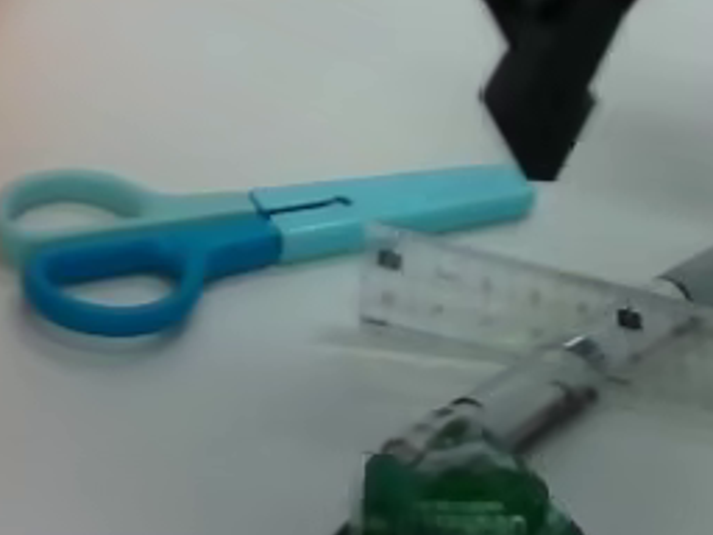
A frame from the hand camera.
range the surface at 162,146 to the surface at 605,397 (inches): 5
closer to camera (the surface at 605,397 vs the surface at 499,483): surface at 499,483
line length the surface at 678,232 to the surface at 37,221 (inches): 6
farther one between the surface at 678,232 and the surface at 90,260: surface at 678,232
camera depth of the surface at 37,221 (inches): 14
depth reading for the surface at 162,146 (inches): 15
